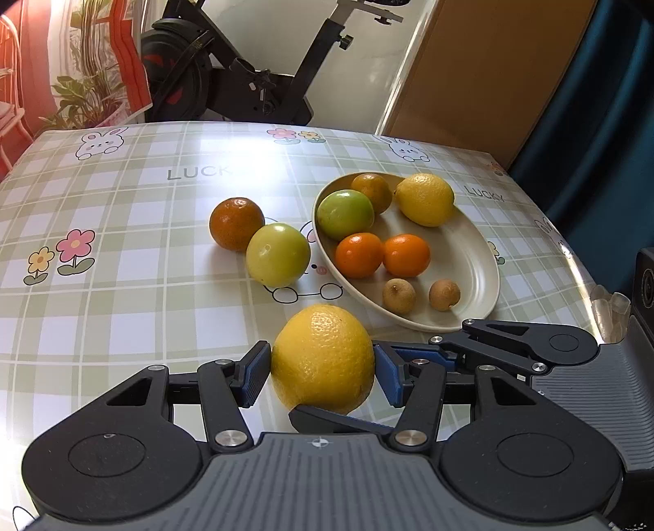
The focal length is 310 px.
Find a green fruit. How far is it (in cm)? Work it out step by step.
Location: (278, 255)
Edges: (263, 285), (292, 226)
Span in the image = √((292 - 263)² + (285 - 226)²) = 66 px
Actual span ≈ 4.5 cm
Distance = focal length × actual span / span in the image = 310 × 4.5 / 66 = 21.1 cm
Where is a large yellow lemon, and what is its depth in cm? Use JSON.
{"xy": [323, 360], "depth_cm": 12.3}
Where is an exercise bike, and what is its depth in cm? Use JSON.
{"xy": [245, 78], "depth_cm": 68.3}
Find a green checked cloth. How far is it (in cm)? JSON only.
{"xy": [123, 229], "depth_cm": 22.4}
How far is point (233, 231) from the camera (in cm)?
21.5
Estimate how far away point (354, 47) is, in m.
0.942
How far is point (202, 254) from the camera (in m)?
0.231
